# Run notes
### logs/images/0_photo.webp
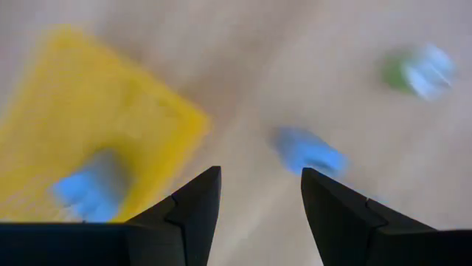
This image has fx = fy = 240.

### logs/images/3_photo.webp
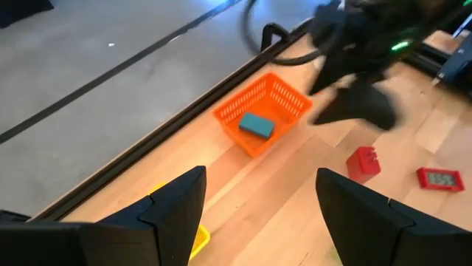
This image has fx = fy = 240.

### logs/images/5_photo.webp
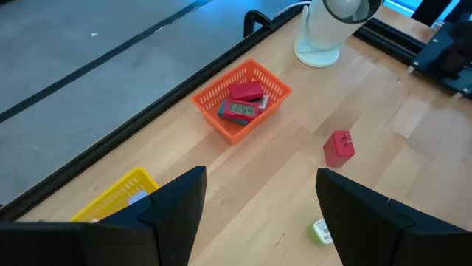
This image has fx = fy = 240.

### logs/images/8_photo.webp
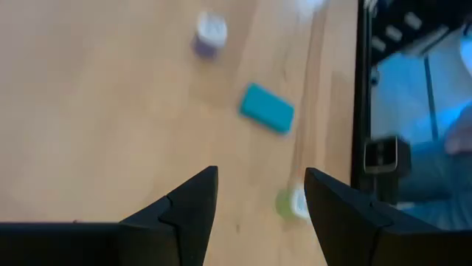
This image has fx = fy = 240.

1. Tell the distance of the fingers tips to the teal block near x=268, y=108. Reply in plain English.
The teal block near x=268, y=108 sits 18.1cm from the gripper's fingertips.
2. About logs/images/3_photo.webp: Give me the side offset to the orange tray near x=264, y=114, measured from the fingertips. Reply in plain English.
The horizontal offset in the image from the tool tip to the orange tray near x=264, y=114 is 4.2cm right.
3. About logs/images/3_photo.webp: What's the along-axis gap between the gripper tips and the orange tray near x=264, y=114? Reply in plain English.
Only counting the approach direction, the orange tray near x=264, y=114 is forward of the fingertip plane by 38.1cm.
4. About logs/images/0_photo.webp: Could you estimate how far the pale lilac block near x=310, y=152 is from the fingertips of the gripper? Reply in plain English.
Straight-line range from the fingertips to the pale lilac block near x=310, y=152: 10.5cm.
